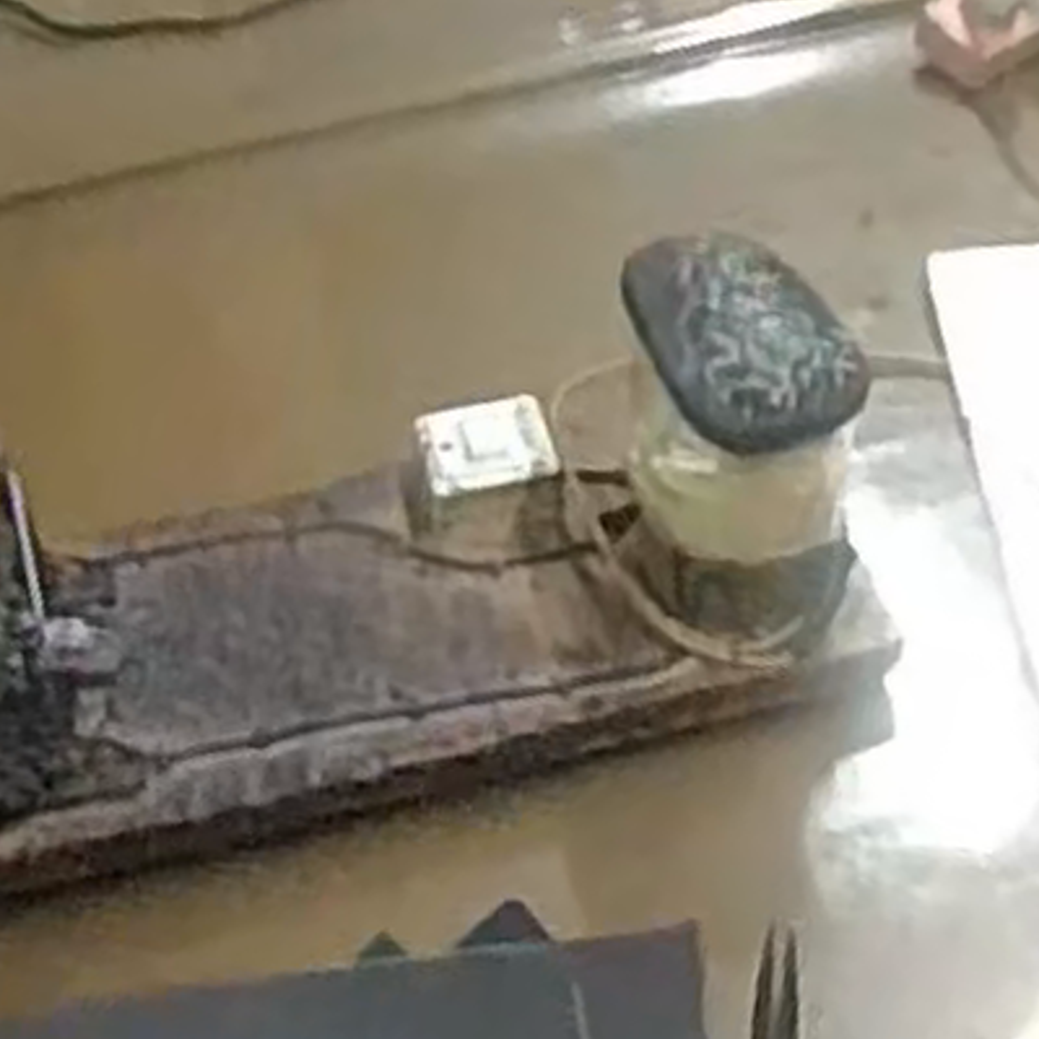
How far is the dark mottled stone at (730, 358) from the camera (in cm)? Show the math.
Opposite edges: (664, 237), (810, 446)
True size ≈ 8.1 cm
Size in the image = sqrt((810 - 664)^2 + (446 - 237)^2) = 255 px
Focal length ≈ 1960 px
Depth = focal length * true size / size in the image = 1960 * 8.1 / 255 = 62.3 cm
